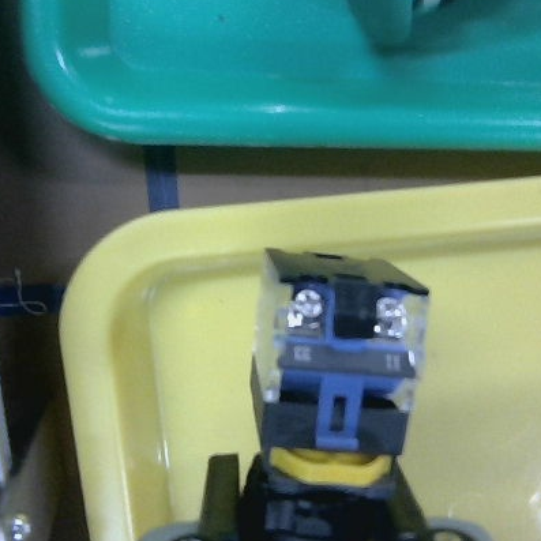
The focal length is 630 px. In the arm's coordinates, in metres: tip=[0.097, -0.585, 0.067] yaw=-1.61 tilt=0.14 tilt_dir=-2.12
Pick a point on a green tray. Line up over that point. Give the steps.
Green tray: at (184, 41)
Spot straight below the gripper: (264, 392)
Offset right in the picture ≈ -0.024 m
Offset up in the picture ≈ 0.119 m
Picture right, in the arm's axes = (cos(yaw), sin(yaw)) = (cos(-1.61), sin(-1.61)) = (-0.039, -0.999)
Picture up, in the arm's axes = (-sin(yaw), cos(yaw)) = (0.999, -0.039)
Move = offset right × picture right + offset up × picture up = -0.024 × (-0.039, -0.999) + 0.119 × (0.999, -0.039) = (0.120, 0.019) m
Goal = tip + move = (0.097, -0.585) + (0.120, 0.019) = (0.217, -0.566) m
Distance to move = √(0.120² + 0.019²) = 0.121 m
Lined up already (within 0.02 m)? 0.121 ≥ 0.02, so no
